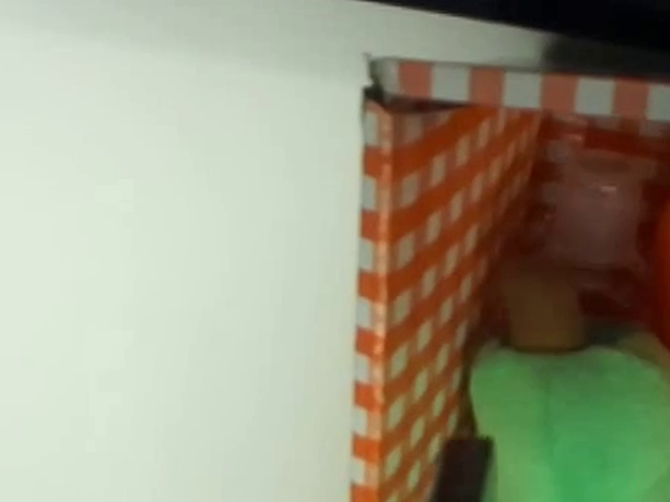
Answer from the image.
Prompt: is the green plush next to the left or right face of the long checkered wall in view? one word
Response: Right

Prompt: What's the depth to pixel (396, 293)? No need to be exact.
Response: 7 in

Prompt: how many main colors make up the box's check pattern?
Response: There are two main colors, orange-red and white.

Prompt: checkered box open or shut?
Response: open at the top

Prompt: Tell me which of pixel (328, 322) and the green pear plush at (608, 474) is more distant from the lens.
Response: Pixel (328, 322)

